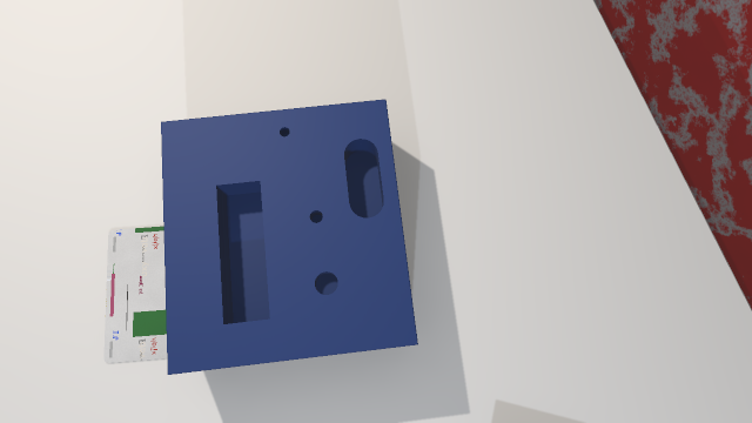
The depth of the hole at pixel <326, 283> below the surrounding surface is 0.8 cm.
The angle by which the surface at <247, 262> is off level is 0°.
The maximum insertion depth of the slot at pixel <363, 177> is 2.1 cm.
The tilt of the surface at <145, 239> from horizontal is 0°.
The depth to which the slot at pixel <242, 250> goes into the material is 2.3 cm.
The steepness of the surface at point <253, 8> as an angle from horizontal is 0°.
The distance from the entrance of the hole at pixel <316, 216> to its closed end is 1.1 cm.
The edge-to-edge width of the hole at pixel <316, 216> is 0.7 cm.
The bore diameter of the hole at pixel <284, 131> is 0.6 cm.
